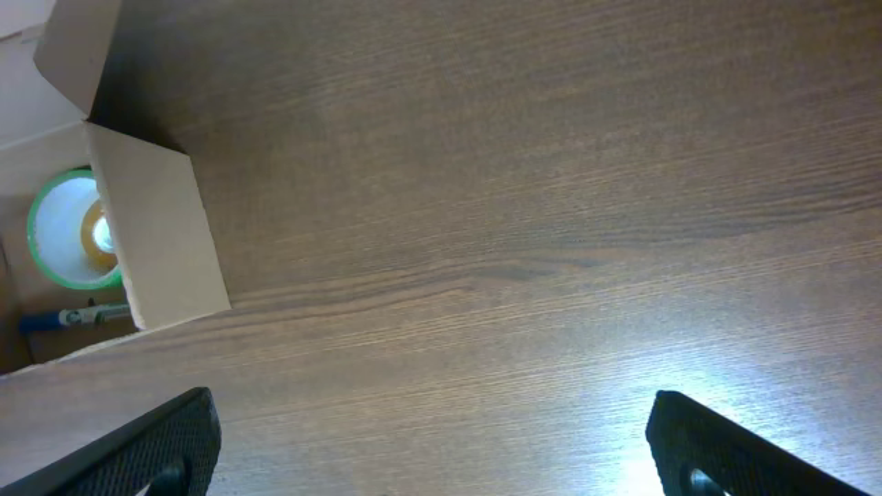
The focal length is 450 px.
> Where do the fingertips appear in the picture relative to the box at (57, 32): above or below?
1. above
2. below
2.
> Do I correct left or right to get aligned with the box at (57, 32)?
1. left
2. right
1.
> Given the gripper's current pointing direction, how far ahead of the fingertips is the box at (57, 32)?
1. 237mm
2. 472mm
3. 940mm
1.
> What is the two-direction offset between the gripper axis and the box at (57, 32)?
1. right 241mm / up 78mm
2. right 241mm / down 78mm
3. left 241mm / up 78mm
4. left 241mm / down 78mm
3.
